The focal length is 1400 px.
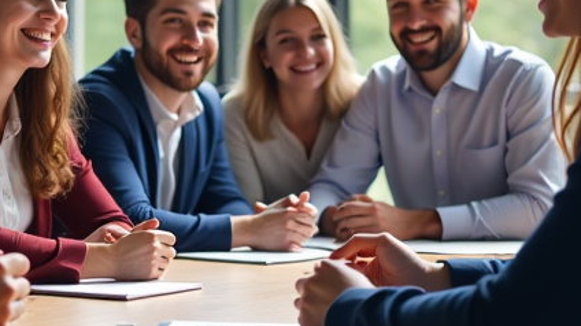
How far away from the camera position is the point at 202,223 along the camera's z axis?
10.5 feet

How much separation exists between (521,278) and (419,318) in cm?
14

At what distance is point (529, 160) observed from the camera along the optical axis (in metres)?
3.78

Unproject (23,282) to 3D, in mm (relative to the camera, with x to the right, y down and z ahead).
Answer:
(-347, 157, 1814)

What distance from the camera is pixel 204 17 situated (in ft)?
12.7

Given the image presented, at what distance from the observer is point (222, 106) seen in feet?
13.7

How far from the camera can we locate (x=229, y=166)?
156 inches

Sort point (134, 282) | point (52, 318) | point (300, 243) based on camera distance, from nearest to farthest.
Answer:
point (52, 318), point (134, 282), point (300, 243)

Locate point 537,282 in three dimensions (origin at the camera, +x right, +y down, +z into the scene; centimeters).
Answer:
(27, 13, 156)

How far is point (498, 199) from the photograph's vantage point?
3.69 m

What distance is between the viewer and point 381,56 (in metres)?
5.67

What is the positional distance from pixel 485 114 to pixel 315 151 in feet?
1.70

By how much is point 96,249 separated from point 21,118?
52cm

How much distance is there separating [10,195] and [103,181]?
0.58m

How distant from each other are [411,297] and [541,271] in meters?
0.21

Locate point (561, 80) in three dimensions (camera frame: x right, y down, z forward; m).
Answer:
(0.45, -0.14, 2.39)

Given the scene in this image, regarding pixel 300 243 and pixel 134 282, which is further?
pixel 300 243

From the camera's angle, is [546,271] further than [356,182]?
No

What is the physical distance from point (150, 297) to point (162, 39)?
5.18 feet

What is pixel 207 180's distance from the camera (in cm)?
386

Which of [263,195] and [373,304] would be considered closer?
[373,304]

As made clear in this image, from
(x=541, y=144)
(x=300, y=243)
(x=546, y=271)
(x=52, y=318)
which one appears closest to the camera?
(x=546, y=271)

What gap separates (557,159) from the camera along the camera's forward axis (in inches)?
150
